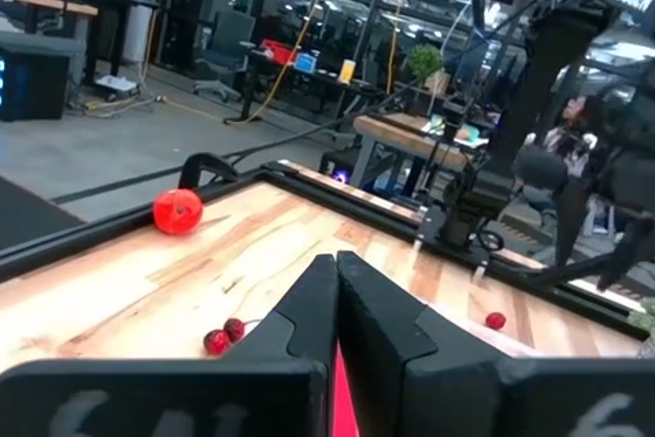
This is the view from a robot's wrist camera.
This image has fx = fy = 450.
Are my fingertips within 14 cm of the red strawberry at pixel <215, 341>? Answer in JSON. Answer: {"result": false}
